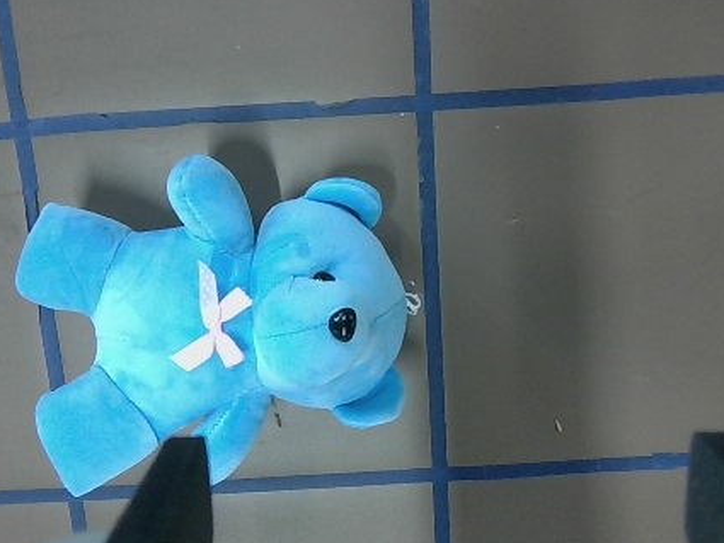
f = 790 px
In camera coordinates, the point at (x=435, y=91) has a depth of 45.7cm.
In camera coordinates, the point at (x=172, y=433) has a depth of 44.1cm.
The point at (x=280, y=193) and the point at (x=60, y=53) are 14.9cm apart.
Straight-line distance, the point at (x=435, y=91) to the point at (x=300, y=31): 8.5cm.
